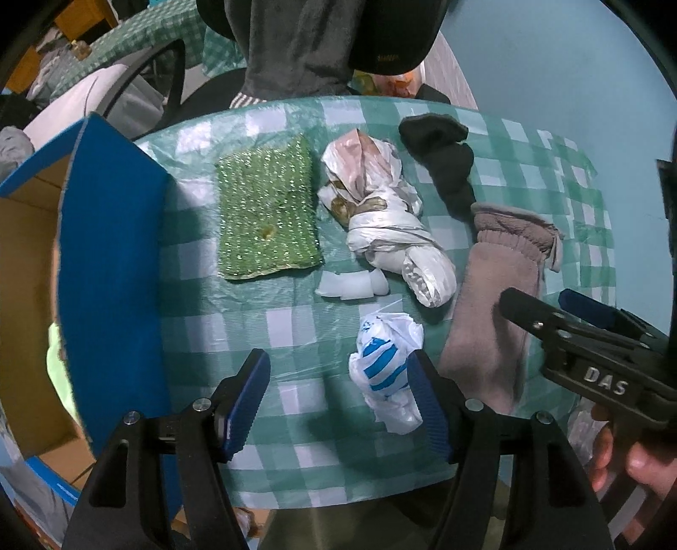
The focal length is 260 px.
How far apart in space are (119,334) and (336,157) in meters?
0.20

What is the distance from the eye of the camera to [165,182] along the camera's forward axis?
7.06 inches

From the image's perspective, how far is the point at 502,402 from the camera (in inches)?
7.04

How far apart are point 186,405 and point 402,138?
0.983ft

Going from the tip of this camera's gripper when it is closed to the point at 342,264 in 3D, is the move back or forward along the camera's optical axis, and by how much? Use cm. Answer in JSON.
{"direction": "forward", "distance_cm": 6.5}

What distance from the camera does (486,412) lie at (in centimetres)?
6.9

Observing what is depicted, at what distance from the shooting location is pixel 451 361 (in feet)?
0.56

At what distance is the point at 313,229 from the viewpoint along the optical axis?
18.5 cm

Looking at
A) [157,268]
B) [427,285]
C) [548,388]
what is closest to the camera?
[427,285]

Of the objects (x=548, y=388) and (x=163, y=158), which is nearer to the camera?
(x=163, y=158)

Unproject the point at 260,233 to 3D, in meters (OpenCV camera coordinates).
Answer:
(-0.055, -0.038, 0.179)

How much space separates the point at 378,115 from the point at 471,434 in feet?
0.80

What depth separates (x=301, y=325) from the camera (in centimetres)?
19.2

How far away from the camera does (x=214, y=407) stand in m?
0.07

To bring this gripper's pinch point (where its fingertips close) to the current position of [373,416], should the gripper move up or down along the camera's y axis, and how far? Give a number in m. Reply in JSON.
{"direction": "down", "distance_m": 0.075}

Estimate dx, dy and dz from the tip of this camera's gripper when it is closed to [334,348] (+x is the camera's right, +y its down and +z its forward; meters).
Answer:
(-0.002, 0.013, 0.064)

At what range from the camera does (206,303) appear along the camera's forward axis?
0.19 meters

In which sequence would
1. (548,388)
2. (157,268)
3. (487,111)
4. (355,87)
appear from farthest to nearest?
(355,87), (487,111), (548,388), (157,268)

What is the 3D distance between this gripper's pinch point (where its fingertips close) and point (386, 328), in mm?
42

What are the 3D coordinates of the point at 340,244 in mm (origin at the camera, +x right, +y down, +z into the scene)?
(3, -31, 196)

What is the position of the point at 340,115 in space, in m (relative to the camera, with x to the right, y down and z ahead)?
(0.003, -0.151, 0.195)

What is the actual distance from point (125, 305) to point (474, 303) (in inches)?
9.55

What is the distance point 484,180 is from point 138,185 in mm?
300

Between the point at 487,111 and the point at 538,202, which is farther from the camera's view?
the point at 487,111

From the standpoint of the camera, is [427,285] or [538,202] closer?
[427,285]

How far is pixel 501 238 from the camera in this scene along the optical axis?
16.1 centimetres

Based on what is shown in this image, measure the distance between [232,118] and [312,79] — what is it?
0.31 m
